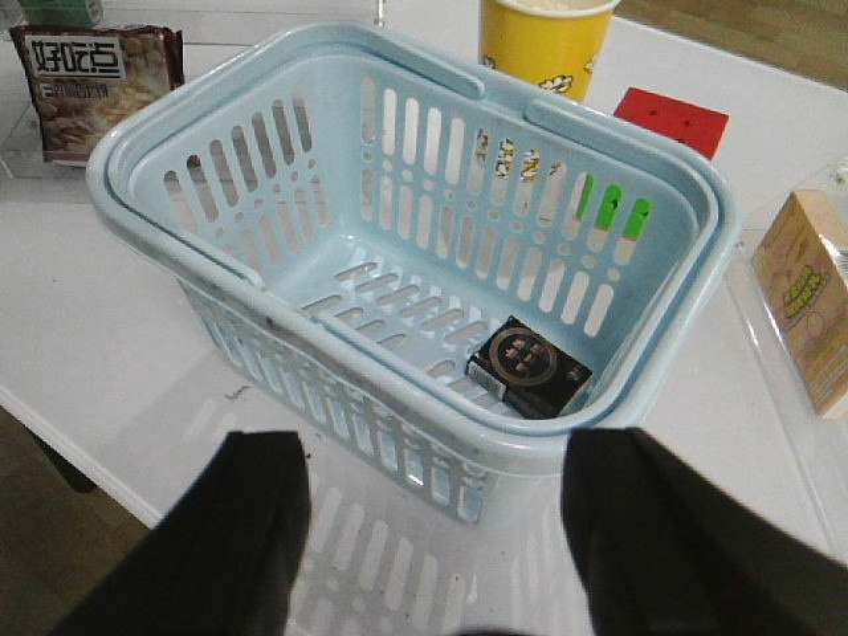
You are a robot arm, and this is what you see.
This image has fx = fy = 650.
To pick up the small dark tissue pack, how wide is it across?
0.070 metres.

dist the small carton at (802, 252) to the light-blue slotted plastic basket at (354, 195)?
0.346 metres.

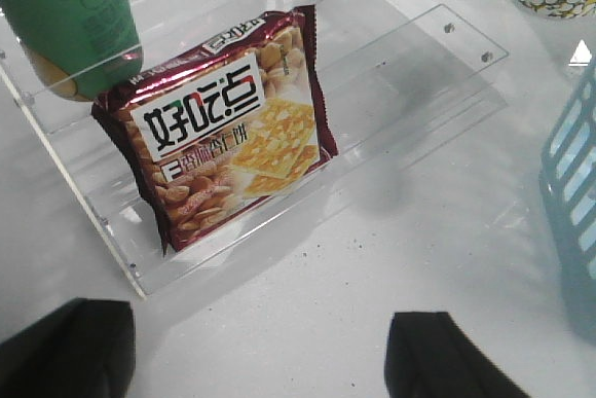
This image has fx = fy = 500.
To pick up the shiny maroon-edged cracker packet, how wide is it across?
0.134 metres.

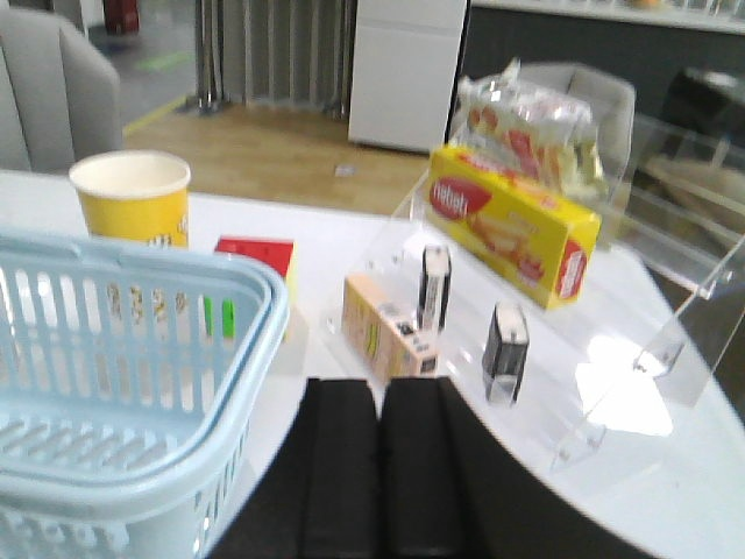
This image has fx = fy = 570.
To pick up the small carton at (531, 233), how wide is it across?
0.086 metres.

